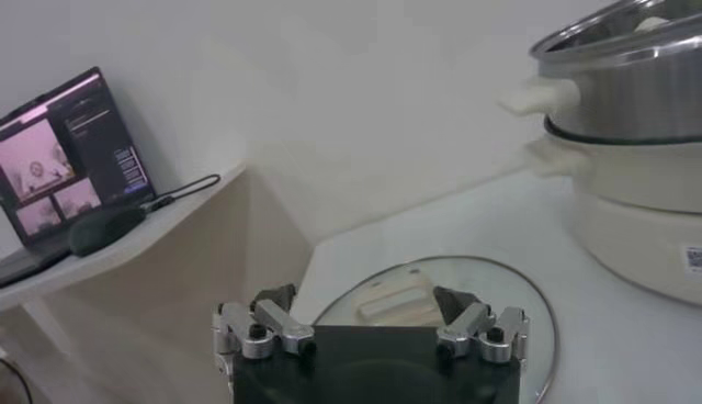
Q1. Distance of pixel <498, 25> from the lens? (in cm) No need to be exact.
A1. 56

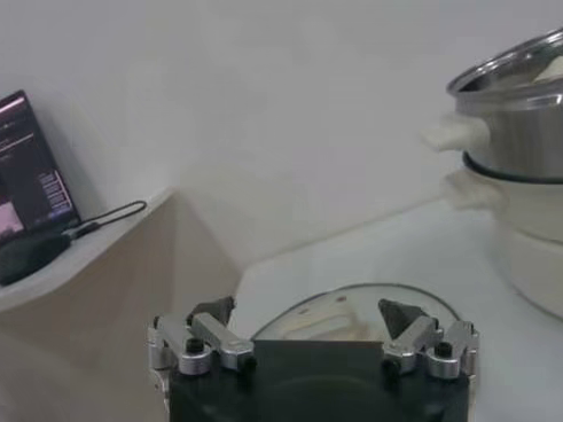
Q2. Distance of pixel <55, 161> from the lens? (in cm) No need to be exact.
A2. 69

